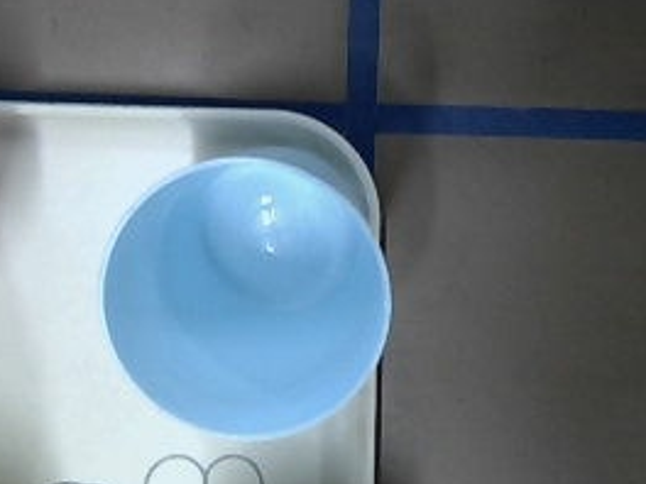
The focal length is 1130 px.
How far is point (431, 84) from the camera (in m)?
0.339
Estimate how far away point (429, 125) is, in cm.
34.2
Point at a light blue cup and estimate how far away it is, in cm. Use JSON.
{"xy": [248, 289], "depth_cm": 35.6}
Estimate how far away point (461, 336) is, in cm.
35.5
